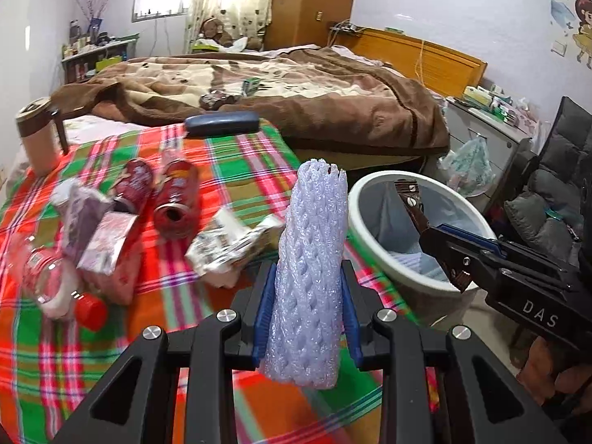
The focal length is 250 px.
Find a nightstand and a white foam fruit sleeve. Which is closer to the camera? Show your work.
Nightstand: at (505, 141), depth ≈ 75.5 cm
White foam fruit sleeve: at (307, 309), depth ≈ 8.6 cm
Compare the depths: 8.6 < 75.5
Answer: white foam fruit sleeve
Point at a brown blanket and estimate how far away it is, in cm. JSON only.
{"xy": [325, 100], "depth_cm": 80.6}
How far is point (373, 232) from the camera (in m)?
0.459
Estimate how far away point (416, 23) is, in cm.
133.8
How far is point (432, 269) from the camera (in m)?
0.390
